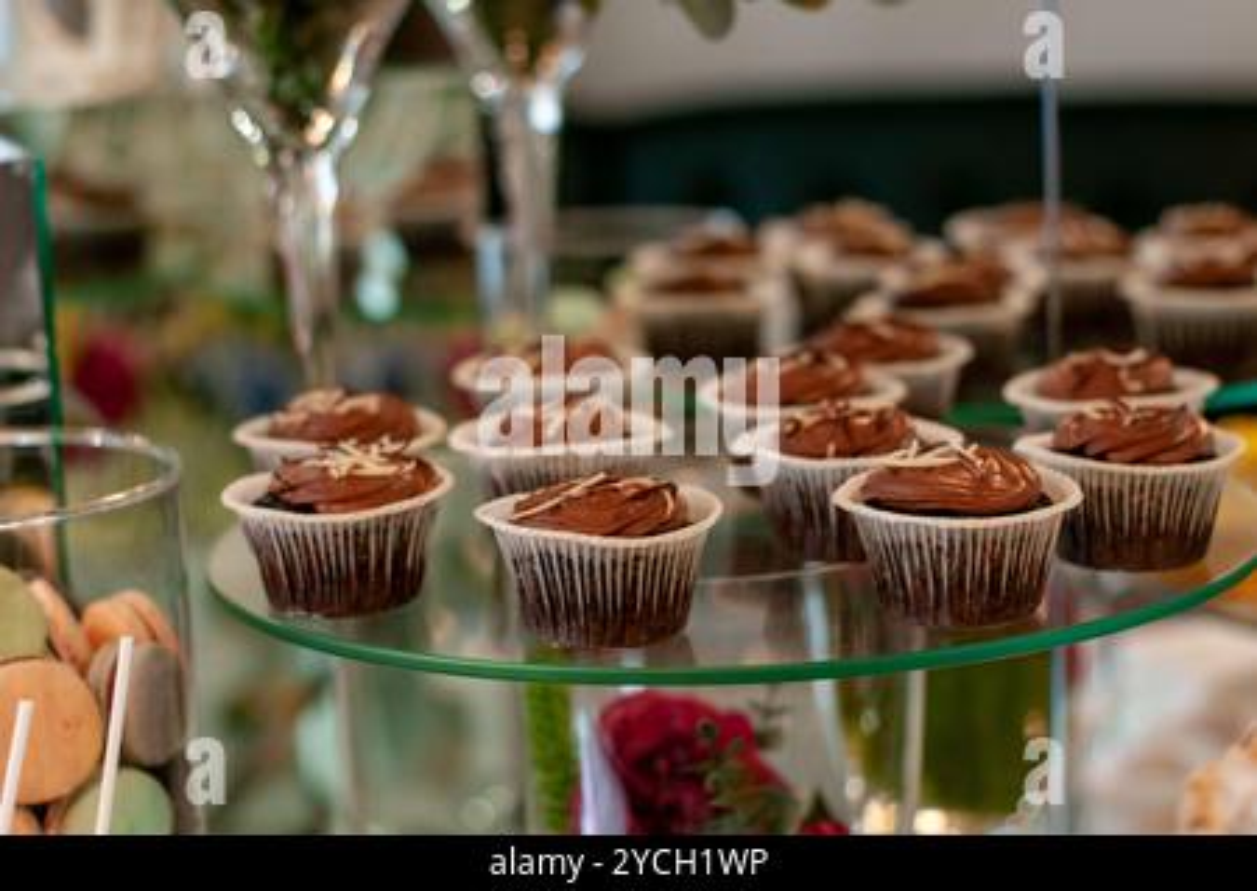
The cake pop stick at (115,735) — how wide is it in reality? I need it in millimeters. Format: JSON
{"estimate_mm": 4}

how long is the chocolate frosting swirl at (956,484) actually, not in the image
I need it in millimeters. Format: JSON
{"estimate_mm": 50}

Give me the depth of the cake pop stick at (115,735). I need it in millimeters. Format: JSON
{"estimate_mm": 839}

